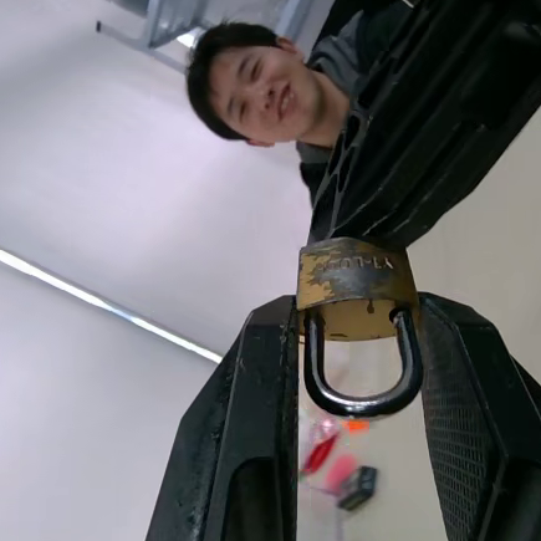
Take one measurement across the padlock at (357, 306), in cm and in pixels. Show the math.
Real size ≈ 3.4 cm
Endpoints: (354, 239), (364, 417)
Size in pixels = √((364 − 354)² + (417 − 239)²) = 178 px
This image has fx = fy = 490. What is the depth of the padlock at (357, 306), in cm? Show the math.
Distance = focal length × real size / size in pixels = 490 × 3.4 / 178 = 9.4 cm
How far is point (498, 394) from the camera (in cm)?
6.6
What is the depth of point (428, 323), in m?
0.092
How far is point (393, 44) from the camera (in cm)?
10.3
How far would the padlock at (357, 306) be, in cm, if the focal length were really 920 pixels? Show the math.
Distance = focal length × real size / size in pixels = 920 × 3.4 / 178 = 17.6 cm
